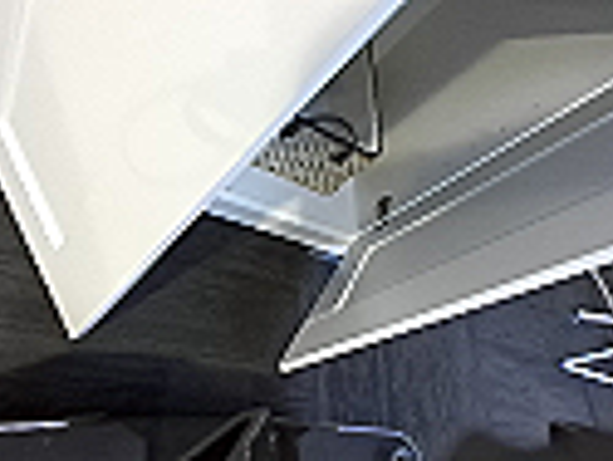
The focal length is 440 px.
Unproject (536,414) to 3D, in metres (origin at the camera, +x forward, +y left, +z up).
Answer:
(1.346, -0.729, -0.582)

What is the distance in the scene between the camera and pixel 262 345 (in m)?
0.913

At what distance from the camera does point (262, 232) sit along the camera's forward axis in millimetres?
1033

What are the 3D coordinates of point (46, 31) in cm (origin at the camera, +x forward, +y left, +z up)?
(45.7, 26.2, 20.0)

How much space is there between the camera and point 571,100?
70.4cm

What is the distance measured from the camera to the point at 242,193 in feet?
3.067

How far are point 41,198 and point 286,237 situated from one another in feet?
1.874

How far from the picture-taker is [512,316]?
149.9 centimetres

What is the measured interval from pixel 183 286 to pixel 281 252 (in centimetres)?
26.0

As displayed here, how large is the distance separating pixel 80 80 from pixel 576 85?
2.336ft

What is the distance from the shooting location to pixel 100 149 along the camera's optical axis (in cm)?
42.9

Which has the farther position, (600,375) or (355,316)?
(600,375)

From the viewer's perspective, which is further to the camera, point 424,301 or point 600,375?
point 600,375

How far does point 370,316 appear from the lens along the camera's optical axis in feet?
2.313

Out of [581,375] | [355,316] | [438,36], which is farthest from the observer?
[581,375]

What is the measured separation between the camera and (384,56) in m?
1.183

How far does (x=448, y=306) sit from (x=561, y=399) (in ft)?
4.091

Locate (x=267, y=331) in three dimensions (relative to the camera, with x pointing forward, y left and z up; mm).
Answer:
(936, 83, -214)

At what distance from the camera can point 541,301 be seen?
165.9cm

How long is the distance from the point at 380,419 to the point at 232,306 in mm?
438

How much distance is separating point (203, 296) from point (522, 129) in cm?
67.3

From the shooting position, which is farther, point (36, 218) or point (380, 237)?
point (380, 237)

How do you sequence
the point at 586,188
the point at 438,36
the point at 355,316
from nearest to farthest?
the point at 586,188 < the point at 355,316 < the point at 438,36
